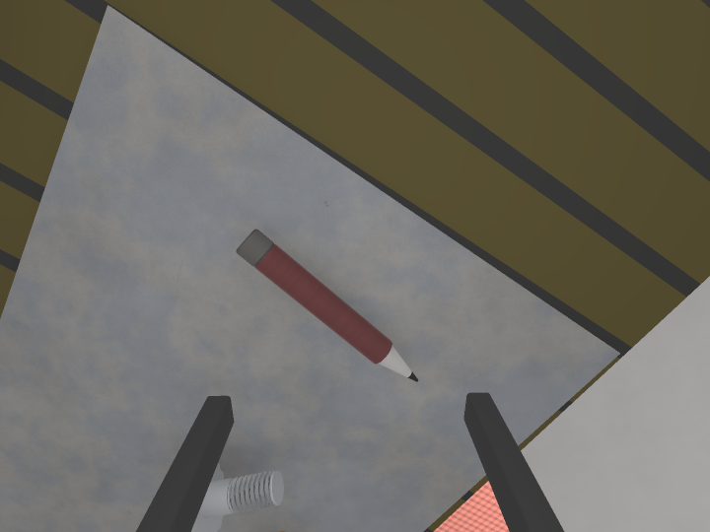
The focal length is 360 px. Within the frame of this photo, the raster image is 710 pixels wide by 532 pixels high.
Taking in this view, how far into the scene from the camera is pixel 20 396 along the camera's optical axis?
0.777 ft

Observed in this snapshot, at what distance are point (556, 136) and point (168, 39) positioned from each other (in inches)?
7.26

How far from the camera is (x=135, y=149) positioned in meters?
0.180

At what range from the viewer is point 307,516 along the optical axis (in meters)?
0.268

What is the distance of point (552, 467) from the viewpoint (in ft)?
2.017

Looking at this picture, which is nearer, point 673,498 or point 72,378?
point 72,378

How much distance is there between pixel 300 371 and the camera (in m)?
0.223

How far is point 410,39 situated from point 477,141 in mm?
55

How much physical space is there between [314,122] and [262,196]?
0.045 m

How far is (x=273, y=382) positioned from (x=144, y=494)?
14.4 centimetres

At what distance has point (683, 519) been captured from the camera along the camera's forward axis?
43.4 centimetres

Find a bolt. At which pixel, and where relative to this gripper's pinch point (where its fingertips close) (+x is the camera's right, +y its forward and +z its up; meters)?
(238, 497), offset (-0.069, 0.091, -0.089)

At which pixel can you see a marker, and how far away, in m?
[320, 301], 0.189 m

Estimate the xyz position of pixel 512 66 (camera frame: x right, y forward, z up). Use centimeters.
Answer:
(7.0, 16.4, 8.9)

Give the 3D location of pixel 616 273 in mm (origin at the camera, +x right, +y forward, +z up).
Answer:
(141, 196, -4)

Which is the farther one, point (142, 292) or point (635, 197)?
point (142, 292)

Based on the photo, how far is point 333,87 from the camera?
0.169 m

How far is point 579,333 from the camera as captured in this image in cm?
20.8

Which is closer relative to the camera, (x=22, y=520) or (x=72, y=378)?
(x=72, y=378)
